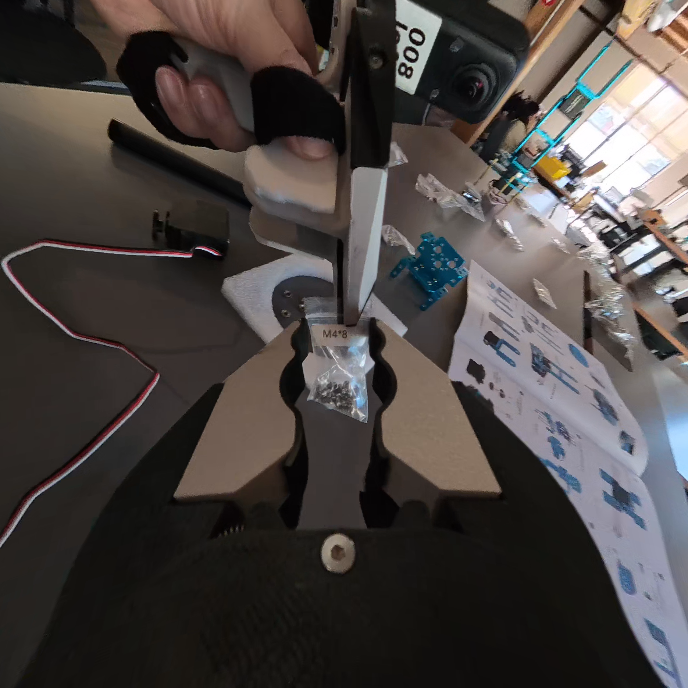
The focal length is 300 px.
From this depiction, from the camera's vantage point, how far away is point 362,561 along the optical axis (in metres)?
0.049

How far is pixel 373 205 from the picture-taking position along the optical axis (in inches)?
4.84

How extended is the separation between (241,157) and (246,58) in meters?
0.236

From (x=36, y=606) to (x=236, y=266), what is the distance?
20.6 centimetres

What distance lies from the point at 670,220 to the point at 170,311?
7641 millimetres

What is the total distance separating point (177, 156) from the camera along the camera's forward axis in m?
0.253

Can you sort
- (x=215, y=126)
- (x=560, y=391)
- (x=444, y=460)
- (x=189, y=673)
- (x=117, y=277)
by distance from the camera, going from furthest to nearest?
1. (x=560, y=391)
2. (x=117, y=277)
3. (x=215, y=126)
4. (x=444, y=460)
5. (x=189, y=673)

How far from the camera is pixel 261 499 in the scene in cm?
6.6

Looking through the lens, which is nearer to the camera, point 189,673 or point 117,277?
point 189,673

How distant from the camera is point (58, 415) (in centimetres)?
13.8

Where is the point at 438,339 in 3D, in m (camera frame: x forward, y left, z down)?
(0.314, -0.100, -0.003)

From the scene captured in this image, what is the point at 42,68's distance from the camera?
1.106 m

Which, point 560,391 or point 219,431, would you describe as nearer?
point 219,431

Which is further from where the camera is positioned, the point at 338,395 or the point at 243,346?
the point at 243,346

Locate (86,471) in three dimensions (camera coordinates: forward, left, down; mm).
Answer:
(133, 116, 58)

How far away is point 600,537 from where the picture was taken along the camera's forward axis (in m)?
0.265

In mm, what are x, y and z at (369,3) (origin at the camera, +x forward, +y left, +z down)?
(117, -10, -131)

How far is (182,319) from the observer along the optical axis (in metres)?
0.193

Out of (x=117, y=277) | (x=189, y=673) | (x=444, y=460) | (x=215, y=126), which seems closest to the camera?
(x=189, y=673)

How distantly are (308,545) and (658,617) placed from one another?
0.387m

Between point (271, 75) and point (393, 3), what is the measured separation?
0.187 ft

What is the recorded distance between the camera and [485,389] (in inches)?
11.88

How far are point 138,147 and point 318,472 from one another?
0.292 metres
